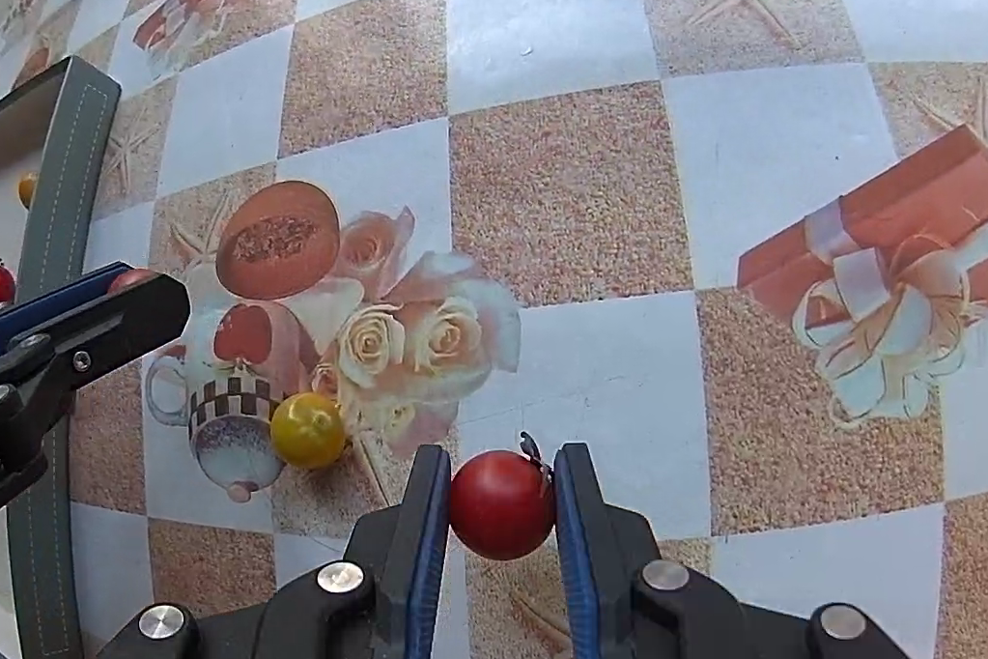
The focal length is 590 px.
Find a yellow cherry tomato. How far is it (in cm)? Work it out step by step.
Location: (308, 429)
Edge pixels: (296, 394), (320, 469)
Size in pixels = sqrt((320 - 296)^2 + (469 - 394)^2) = 79 px
Actual size: about 2.2 cm
Depth = focal length * actual size / size in pixels = 590 * 2.2 / 79 = 16.4 cm
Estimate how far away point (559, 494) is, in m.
0.105
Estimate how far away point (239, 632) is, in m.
0.069
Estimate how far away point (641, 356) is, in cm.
15.1
